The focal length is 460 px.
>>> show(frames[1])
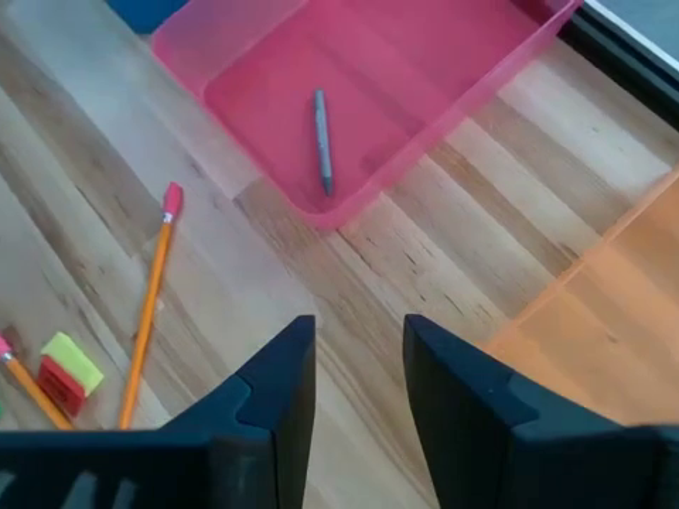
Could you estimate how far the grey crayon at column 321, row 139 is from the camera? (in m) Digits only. 0.350
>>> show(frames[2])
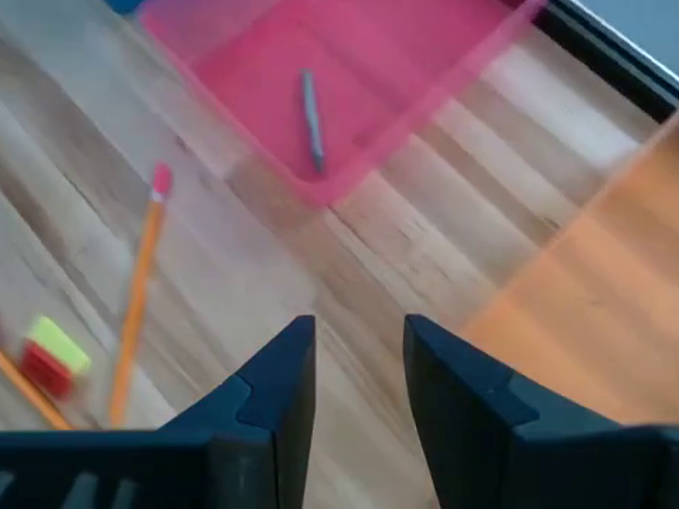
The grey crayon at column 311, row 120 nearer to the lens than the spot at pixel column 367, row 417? no
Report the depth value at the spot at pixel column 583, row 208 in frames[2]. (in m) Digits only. 0.345
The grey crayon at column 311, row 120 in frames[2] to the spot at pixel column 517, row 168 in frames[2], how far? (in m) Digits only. 0.160
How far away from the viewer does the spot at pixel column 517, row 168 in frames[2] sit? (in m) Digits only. 0.353
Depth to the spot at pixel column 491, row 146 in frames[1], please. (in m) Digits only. 0.346
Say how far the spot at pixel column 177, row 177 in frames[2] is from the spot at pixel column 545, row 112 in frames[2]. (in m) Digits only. 0.291
